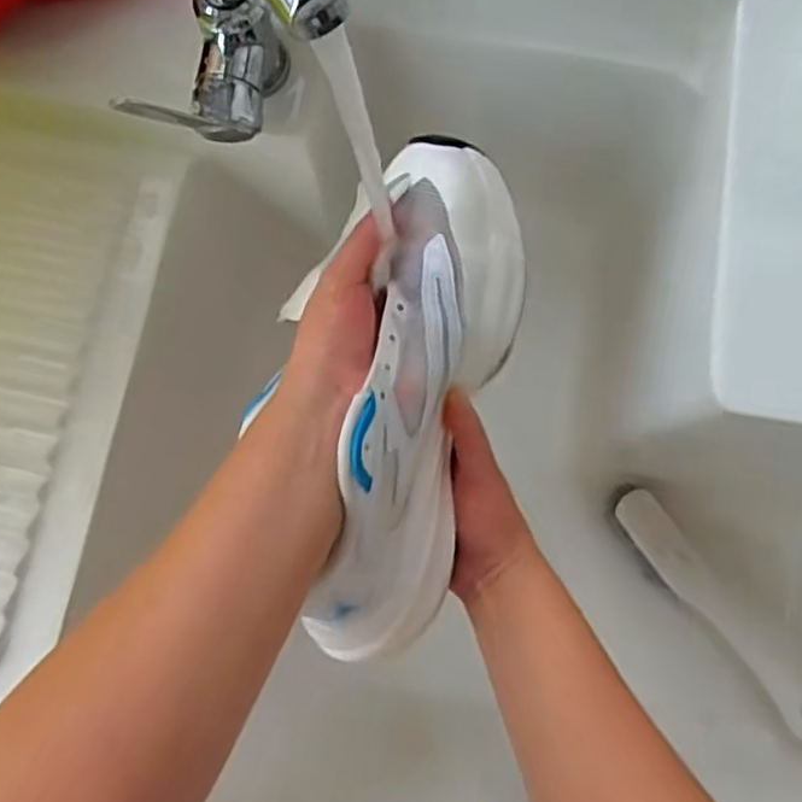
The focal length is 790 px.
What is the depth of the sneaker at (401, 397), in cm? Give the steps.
Edge pixels: (470, 146), (375, 657)
Physical size across the view ≈ 27.0 cm
Size in pixels = √((470 - 375)² + (657 - 146)²) = 520 px
Depth = focal length × physical size / size in pixels = 790 × 27.0 / 520 = 41.0 cm
